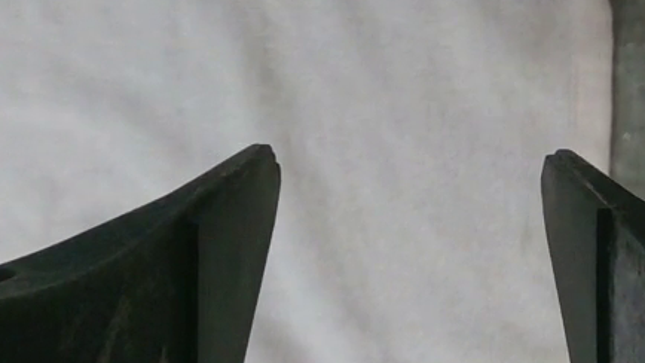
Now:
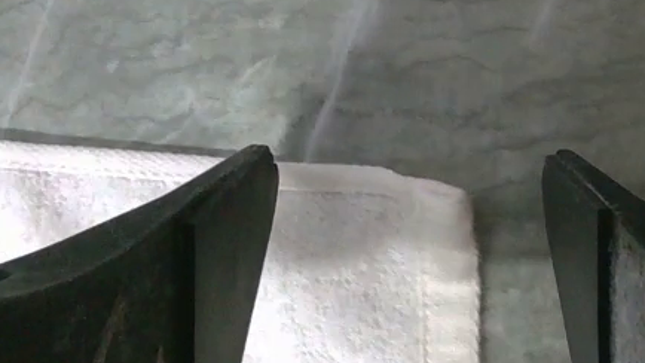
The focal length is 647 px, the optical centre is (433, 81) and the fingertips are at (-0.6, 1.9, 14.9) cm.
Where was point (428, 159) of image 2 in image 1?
out of view
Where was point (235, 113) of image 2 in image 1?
out of view
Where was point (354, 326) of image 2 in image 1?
[529, 64]
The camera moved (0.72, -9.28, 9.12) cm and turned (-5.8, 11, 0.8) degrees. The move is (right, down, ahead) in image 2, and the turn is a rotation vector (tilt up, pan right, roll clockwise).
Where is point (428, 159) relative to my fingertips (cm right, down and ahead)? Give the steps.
Match in image 1: out of view, so can't triangulate
Depth by eye ~ 15.8 cm
Right of the camera = (x - centre x) * depth / focal length = (428 - 433) * 15.8 / 647 = -0.1 cm
Down from the camera = (y - centre y) * depth / focal length = (159 - 81) * 15.8 / 647 = 1.9 cm
From the fingertips = (right, down, depth) - fingertips = (-0.1, 1.9, 15.8) - (-0.6, 1.9, 14.9) = (0.5, 0.0, 0.9) cm
If I closed now, would that point be between the fingertips? maybe
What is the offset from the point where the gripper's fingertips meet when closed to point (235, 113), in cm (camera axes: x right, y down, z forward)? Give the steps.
Match in image 1: out of view, so can't triangulate
Depth by eye ~ 15.9 cm
Right of the camera = (x - centre x) * depth / focal length = (235 - 433) * 15.9 / 647 = -4.9 cm
Down from the camera = (y - centre y) * depth / focal length = (113 - 81) * 15.9 / 647 = 0.8 cm
From the fingertips = (right, down, depth) - fingertips = (-4.9, 0.8, 15.9) - (-0.6, 1.9, 14.9) = (-4.3, -1.1, 1.0) cm
If I closed now, would that point be between the fingertips? maybe
